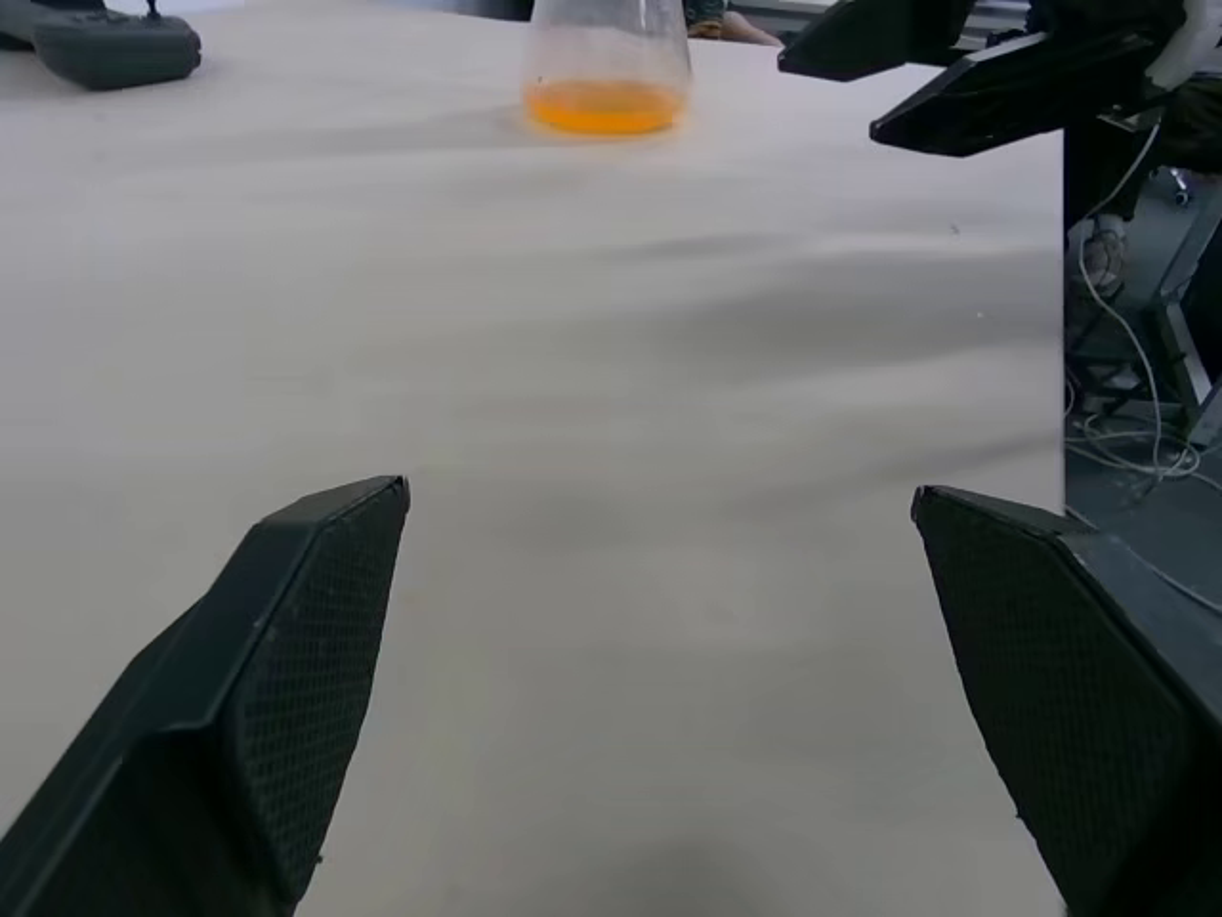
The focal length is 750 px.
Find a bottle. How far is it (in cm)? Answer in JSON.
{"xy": [608, 67], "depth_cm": 40.8}
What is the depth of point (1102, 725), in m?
0.06
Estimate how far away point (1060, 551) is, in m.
0.07
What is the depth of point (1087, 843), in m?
0.07
